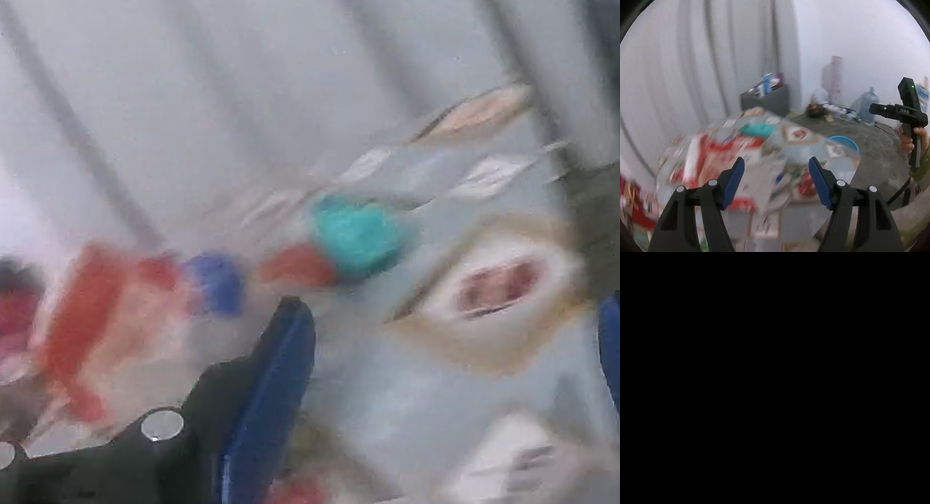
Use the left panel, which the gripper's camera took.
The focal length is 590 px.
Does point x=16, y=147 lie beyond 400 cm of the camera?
No
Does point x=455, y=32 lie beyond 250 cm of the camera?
No
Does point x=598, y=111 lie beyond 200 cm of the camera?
No
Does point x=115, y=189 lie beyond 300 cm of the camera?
No
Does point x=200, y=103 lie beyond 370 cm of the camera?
No
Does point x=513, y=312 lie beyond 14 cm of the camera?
Yes
